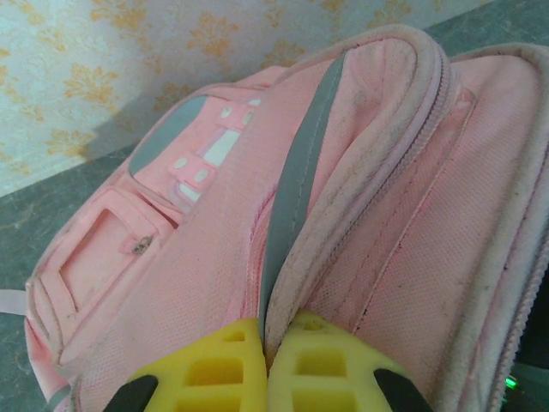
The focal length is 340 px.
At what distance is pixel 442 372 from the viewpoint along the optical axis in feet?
0.259

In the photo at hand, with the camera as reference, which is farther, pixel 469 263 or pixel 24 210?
pixel 24 210

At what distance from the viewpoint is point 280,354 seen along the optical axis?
6.9cm

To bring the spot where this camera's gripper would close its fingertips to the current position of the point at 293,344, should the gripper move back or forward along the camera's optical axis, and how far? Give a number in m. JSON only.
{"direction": "back", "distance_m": 0.021}

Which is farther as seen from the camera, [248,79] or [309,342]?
[248,79]

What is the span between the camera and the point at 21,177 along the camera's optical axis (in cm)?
43.5

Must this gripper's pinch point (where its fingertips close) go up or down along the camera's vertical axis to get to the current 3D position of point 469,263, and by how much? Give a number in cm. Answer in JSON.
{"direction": "up", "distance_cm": 2.0}

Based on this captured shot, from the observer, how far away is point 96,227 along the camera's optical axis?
12.01 inches

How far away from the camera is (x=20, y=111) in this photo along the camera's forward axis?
36.1cm

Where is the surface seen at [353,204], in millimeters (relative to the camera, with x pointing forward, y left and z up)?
(90, -22, 1)

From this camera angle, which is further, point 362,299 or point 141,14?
point 141,14

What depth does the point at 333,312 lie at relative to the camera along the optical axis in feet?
0.307

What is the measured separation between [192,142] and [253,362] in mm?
273

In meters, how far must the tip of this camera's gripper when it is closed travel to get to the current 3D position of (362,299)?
0.026

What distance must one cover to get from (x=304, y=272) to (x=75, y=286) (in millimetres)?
269

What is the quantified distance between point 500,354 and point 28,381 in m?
0.420

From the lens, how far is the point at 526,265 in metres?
0.082

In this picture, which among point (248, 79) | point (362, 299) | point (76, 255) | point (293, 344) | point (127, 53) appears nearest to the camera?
point (293, 344)

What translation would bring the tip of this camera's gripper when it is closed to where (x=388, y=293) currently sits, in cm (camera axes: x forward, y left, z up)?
(0.1, -3.2, 1.0)

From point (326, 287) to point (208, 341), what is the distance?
1.42 inches

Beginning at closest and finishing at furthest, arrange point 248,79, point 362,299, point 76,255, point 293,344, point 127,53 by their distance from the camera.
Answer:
point 293,344 < point 362,299 < point 76,255 < point 127,53 < point 248,79

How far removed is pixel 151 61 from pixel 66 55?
8.0 cm

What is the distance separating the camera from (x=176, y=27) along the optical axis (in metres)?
0.344

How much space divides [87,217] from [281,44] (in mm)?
289

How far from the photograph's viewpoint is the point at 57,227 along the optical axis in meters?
0.411

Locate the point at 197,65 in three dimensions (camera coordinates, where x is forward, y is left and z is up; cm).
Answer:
(38.8, 8.4, 16.3)

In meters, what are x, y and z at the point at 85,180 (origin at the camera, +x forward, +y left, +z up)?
(0.436, 0.240, 0.034)
